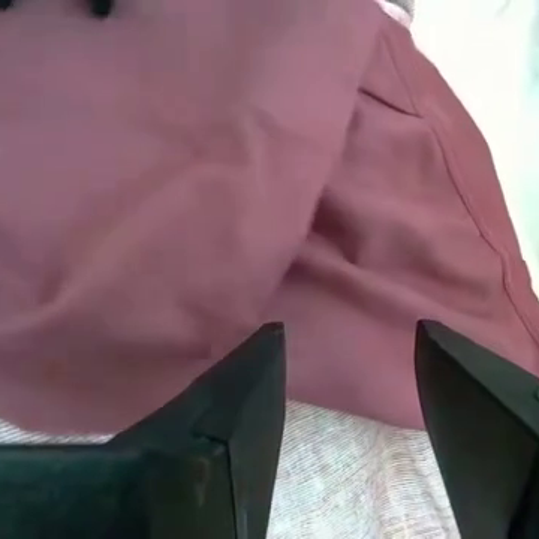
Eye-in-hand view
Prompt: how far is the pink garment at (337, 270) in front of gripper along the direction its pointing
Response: About 3.9 cm along the axis.

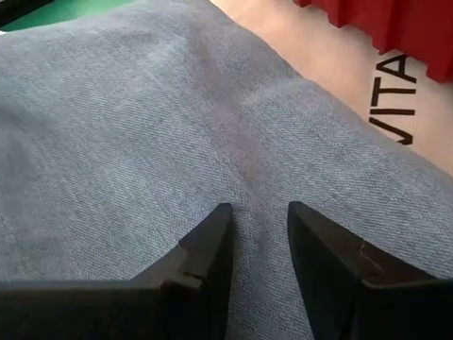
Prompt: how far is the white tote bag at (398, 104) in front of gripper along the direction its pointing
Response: About 6.2 cm along the axis.

